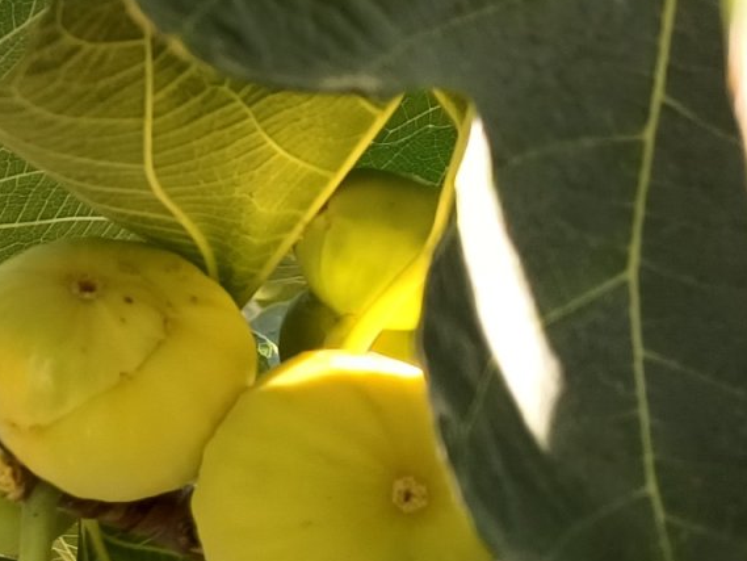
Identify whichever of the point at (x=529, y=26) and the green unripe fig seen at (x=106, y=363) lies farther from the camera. The green unripe fig seen at (x=106, y=363) is more distant.
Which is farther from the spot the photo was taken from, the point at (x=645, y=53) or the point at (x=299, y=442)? The point at (x=299, y=442) is further.
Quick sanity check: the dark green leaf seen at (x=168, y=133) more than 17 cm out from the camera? Yes.
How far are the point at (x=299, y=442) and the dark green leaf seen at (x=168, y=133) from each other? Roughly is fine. approx 6 cm
